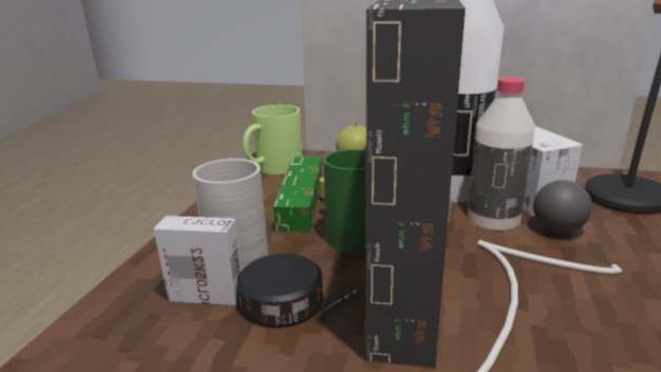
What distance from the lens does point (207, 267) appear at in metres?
0.493

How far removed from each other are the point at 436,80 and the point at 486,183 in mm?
330

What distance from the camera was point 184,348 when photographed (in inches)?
17.75

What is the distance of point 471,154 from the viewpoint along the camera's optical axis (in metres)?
0.692

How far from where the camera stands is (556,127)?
1.131 meters

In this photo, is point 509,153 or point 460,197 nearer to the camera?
point 509,153

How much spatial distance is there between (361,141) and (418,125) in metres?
0.495

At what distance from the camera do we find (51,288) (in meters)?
2.026

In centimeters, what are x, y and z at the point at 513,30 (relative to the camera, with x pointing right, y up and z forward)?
(38.9, 32.8, 108.0)

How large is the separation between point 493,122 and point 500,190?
0.278ft

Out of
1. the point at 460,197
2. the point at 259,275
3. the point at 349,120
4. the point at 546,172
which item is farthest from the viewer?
the point at 349,120

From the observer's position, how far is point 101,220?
2.585m

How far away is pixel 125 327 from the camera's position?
480 millimetres

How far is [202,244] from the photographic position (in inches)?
19.02

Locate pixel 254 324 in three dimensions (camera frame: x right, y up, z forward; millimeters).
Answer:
(-73, -134, 478)

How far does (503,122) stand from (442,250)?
0.280 metres

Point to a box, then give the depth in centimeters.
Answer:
(199,259), 49.1 centimeters

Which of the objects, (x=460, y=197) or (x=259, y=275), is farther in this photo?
(x=460, y=197)
